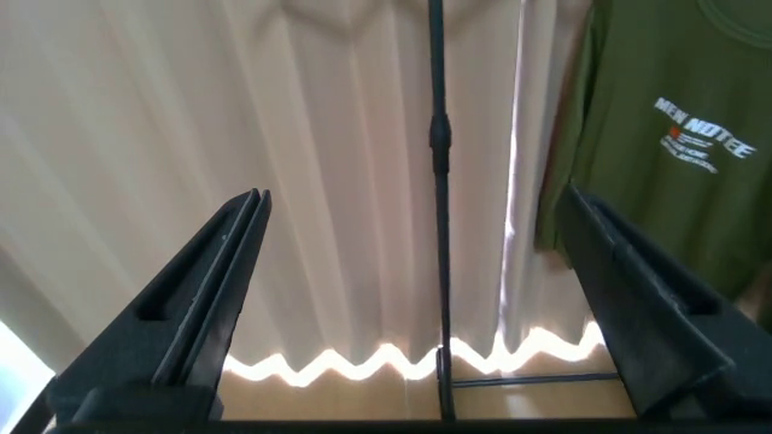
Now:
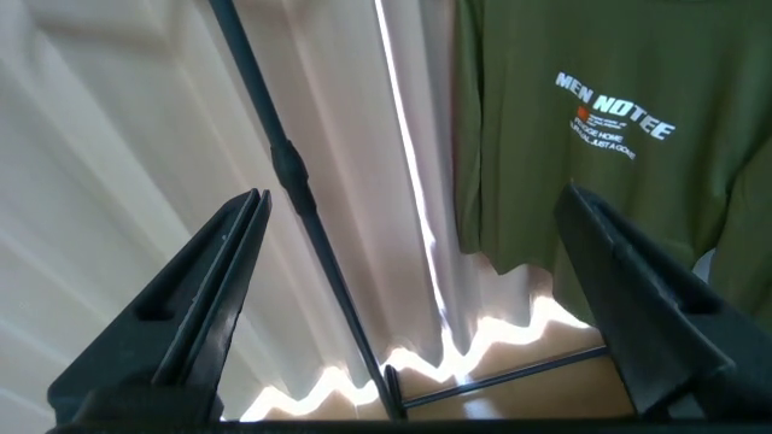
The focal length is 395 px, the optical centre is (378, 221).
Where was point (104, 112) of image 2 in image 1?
[297, 77]
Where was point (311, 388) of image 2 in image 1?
[369, 357]
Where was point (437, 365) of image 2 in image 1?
[485, 357]
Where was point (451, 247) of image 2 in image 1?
[527, 243]
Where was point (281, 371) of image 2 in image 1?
[350, 337]
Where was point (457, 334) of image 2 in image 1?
[511, 331]
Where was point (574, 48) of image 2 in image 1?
[677, 79]
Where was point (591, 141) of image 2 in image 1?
[678, 155]
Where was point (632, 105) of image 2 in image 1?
[720, 128]
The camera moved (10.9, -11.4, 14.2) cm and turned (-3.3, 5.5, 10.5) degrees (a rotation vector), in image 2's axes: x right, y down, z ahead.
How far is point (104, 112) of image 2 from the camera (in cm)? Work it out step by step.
Same point in image 1: (297, 77)
Lens distortion: small
With the camera's turn undone = (297, 77) rotated by (3.3, -5.5, -10.5) degrees = (226, 68)
Disparity in x = 226 - 104 = 122 px
Pixels from centre = 226 - 378 = -152 px
Depth = (focal length × move right - pixels from centre × move ahead) / disparity = (395 × 10.9 - (-152) × 14.2) / 122 = (4305.5 - (-2158.4)) / 122 = 6463.9 / 122 = 53.0 cm
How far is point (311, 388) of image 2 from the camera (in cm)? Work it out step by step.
Same point in image 1: (369, 357)
Lens distortion: small
With the camera's turn undone = (369, 357) rotated by (3.3, -5.5, -10.5) degrees = (354, 335)
Disparity in y = 335 - 388 = -53 px
Pixels from centre = 335 - 221 = 114 px
Depth = (focal length × move down - pixels from centre × move ahead) / disparity = (395 × (-11.4) - 114 × 14.2) / (-53) = (-4503 - 1618.8) / (-53) = -6121.8 / (-53) = 115.5 cm
